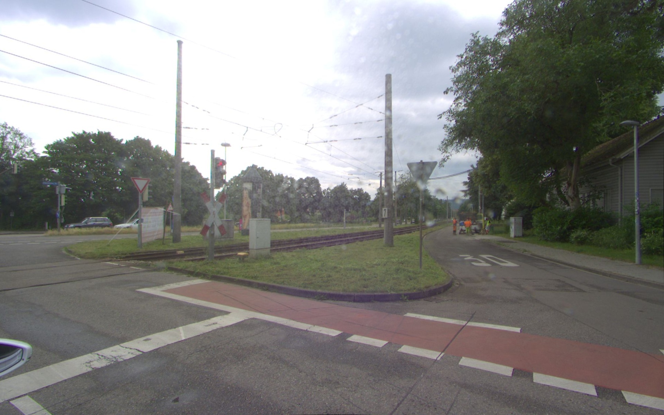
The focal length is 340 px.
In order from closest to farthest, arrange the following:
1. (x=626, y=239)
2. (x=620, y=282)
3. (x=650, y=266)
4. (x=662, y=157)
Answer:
(x=620, y=282) → (x=650, y=266) → (x=626, y=239) → (x=662, y=157)

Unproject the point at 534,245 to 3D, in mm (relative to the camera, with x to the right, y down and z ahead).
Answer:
(11856, 1766, 19915)

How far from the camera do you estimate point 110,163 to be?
49.0 meters

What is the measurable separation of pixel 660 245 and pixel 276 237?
2066cm

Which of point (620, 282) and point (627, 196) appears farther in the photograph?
point (627, 196)

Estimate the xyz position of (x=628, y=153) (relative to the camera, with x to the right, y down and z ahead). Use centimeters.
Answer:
(1538, -304, 1767)

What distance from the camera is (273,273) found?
8.52 meters

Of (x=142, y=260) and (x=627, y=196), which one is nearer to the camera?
(x=142, y=260)

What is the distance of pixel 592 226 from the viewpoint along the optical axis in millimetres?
18617

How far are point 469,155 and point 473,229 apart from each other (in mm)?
15503

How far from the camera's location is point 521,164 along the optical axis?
80.3ft

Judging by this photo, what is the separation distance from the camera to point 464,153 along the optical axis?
24.4m

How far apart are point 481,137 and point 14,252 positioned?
26000mm

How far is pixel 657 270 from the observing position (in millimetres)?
10004

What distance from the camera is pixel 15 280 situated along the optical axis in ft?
26.7

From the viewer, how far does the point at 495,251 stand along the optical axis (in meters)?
17.5

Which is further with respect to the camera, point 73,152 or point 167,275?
point 73,152

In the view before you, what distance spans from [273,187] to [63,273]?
67599 mm

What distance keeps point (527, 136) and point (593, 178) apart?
6.00 metres

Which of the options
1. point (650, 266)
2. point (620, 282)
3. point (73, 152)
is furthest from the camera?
point (73, 152)

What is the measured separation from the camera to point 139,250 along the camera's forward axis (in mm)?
15652

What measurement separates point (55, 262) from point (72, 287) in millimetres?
5777

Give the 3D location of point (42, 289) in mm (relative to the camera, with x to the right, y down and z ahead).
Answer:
(-6009, 1510, 7032)
